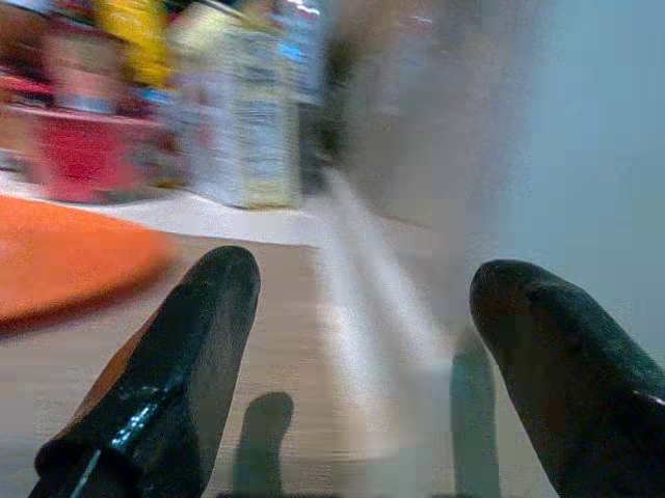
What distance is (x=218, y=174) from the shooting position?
0.444 meters

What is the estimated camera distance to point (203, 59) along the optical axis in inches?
15.93

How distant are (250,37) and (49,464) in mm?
420

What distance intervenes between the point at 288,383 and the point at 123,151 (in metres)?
0.334

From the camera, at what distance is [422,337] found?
0.438 feet

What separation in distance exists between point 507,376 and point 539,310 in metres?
0.021

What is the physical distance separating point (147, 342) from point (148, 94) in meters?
0.509

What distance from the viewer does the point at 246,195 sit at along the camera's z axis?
447 millimetres

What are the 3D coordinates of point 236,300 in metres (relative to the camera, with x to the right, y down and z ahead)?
(-0.020, 0.012, 0.085)

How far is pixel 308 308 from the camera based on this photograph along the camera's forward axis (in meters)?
0.222

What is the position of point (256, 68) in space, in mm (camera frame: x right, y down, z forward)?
(-76, -174, 416)

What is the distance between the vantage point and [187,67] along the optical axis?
0.431 meters

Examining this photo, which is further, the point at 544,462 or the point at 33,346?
the point at 33,346

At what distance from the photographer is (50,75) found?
392mm

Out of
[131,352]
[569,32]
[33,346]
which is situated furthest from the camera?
[33,346]

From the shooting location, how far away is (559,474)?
0.071 meters

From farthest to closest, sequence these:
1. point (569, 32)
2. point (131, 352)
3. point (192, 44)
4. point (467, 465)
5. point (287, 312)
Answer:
1. point (192, 44)
2. point (287, 312)
3. point (467, 465)
4. point (569, 32)
5. point (131, 352)

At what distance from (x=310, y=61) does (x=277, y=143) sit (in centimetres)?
12.3

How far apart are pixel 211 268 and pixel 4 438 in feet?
0.310

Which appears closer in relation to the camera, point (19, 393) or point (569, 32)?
point (569, 32)

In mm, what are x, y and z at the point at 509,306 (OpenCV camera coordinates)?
(36, 13, 86)

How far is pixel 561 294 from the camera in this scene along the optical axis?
7.5cm

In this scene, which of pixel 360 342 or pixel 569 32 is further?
pixel 360 342
